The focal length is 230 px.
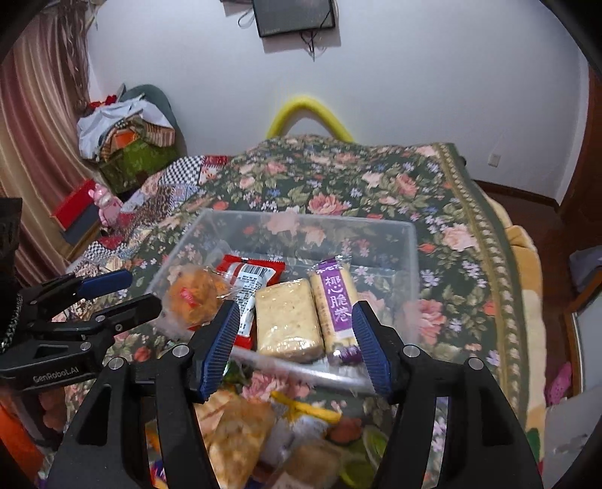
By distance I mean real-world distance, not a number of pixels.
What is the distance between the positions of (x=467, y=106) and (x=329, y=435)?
1.530 metres

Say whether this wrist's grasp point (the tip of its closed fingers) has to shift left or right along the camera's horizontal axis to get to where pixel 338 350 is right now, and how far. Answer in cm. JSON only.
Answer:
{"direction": "right", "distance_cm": 3.8}

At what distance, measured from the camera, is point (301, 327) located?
0.648 feet

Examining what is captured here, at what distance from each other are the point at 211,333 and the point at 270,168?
402 millimetres

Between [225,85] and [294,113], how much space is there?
0.463 meters

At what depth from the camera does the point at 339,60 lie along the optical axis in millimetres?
896

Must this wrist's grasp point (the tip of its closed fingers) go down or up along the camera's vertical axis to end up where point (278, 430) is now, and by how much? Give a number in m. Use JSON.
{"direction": "down", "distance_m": 0.101}

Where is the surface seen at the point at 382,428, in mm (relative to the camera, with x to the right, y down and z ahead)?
(75, 153, 145)

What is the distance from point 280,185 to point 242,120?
1162mm

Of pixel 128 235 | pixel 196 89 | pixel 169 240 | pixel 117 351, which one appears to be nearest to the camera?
pixel 117 351

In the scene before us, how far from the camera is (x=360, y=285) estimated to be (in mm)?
257

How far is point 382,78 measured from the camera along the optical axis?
0.913m

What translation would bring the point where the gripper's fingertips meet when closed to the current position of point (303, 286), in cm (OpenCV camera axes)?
(0.8, -0.1, 9.6)

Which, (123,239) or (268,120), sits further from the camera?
(268,120)

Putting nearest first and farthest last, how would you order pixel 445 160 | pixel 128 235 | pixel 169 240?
pixel 169 240 → pixel 445 160 → pixel 128 235

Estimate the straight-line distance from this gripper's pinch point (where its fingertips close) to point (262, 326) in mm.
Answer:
86

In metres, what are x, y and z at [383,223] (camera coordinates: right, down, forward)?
(0.089, -0.026, 0.219)

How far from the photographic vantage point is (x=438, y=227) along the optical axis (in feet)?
0.953

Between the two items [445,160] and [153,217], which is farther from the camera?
[153,217]

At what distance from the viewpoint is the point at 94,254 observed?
0.645m

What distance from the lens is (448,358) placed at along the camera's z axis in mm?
171

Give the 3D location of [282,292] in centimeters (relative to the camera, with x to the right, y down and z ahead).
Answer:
(-1.1, 4.2, 22.4)

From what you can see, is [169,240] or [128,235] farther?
[128,235]

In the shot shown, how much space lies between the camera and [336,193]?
1.227 feet

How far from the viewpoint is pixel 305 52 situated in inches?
35.24

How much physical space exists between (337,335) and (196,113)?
5.258 ft

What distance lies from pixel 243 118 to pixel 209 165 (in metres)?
0.651
